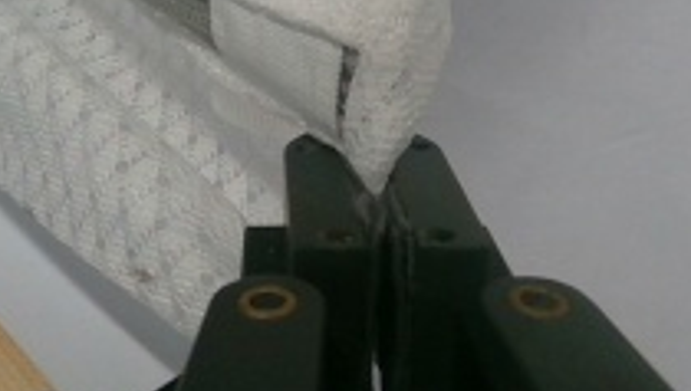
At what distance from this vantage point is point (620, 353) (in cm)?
6.6

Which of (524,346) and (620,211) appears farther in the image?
(620,211)

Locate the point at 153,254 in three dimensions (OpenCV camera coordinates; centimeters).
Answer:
(-4.1, 1.3, 15.1)

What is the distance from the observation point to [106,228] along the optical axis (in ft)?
0.523

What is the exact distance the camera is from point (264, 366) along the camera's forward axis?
0.208ft

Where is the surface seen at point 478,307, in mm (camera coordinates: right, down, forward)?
(13, 11, 74)

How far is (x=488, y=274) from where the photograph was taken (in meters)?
0.080

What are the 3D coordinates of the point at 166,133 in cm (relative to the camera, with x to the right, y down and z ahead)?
(-4.0, -1.4, 15.8)

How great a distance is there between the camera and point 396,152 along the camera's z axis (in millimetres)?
103

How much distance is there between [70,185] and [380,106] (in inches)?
3.65

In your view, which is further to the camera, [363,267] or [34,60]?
[34,60]

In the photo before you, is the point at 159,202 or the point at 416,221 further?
the point at 159,202

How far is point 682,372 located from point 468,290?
0.086 metres

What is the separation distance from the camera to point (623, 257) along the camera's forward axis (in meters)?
0.151

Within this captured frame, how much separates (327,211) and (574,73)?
9.7cm

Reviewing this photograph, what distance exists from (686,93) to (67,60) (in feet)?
0.466

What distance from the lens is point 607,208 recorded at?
0.506ft

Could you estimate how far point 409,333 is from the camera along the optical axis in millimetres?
81

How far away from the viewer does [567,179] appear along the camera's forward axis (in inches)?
6.20

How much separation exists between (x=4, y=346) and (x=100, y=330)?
0.030 meters

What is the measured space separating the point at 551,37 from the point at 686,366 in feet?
0.247
